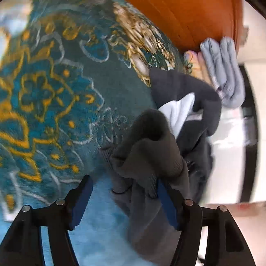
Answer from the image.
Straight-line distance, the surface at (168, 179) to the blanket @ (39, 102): 5.4 in.
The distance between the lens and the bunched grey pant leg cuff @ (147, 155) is 4.3 in.
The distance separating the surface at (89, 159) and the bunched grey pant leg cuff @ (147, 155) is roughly 2.4 in.
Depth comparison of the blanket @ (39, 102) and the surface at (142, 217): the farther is the surface at (142, 217).
